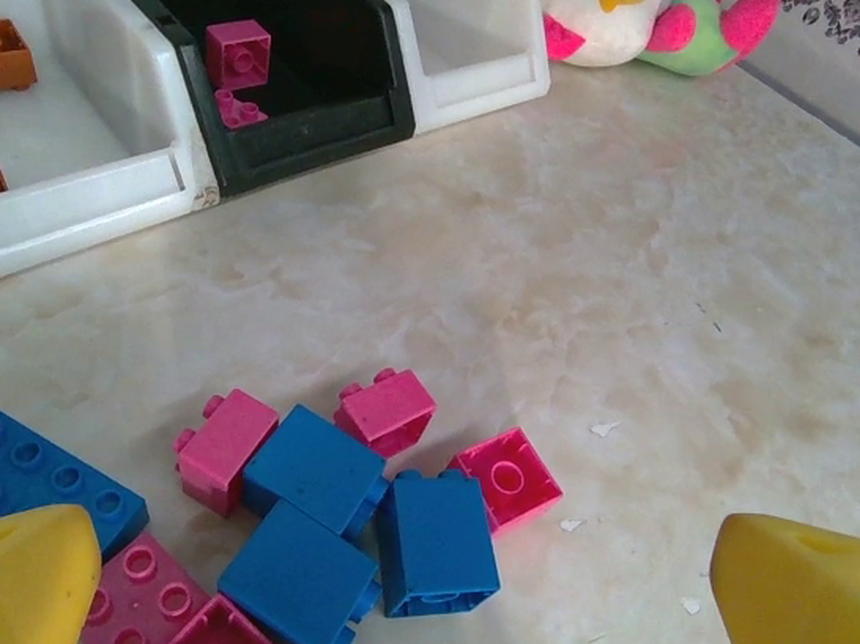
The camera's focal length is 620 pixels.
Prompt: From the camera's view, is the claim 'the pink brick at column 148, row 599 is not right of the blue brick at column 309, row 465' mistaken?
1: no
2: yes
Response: 1

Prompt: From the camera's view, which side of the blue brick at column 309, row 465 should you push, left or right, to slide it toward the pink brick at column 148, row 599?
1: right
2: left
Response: 1

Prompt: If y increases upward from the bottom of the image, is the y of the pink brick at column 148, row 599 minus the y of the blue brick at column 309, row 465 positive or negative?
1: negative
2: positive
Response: 1

